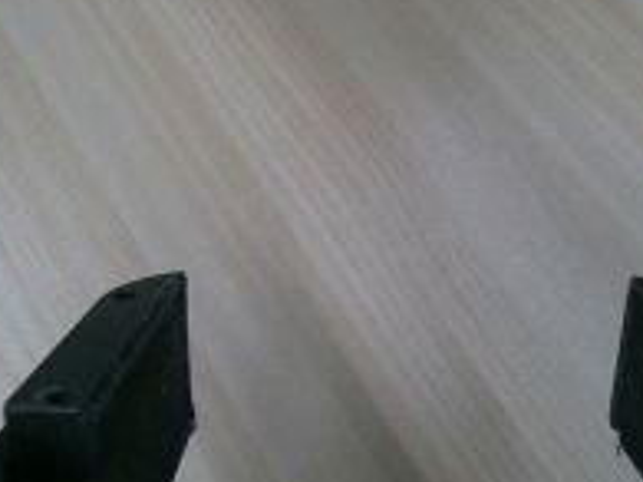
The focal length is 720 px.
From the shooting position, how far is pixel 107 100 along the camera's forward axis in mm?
156

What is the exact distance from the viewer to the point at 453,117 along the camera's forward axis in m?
0.152

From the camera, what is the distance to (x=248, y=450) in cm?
13.2

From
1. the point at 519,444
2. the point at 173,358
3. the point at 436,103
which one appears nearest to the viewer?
the point at 173,358

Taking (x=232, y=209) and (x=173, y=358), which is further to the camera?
(x=232, y=209)

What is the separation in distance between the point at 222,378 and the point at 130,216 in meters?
0.039

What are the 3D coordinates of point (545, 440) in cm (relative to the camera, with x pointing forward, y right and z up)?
(13.1, 4.2, -3.7)

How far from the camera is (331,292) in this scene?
5.55 inches

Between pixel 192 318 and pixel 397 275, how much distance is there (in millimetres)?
41

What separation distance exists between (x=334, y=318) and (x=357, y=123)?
4.2 centimetres

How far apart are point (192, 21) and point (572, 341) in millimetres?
106

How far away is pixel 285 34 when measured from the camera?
0.524ft

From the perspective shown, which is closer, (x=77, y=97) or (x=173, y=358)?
(x=173, y=358)

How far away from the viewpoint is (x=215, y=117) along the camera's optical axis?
15.4 centimetres

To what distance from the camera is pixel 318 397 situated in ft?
0.441

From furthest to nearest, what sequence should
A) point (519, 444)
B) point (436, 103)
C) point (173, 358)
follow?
1. point (436, 103)
2. point (519, 444)
3. point (173, 358)

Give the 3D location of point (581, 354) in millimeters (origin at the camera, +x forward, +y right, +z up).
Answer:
(136, 50, -22)

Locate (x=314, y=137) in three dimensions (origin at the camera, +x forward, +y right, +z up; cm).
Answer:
(15.2, -0.1, 2.2)

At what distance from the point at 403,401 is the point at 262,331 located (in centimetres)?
3.0

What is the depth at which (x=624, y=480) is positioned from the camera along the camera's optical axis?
12.8 centimetres

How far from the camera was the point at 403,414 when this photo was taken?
0.133 m

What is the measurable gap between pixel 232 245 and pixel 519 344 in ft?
0.196

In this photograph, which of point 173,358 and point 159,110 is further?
point 159,110
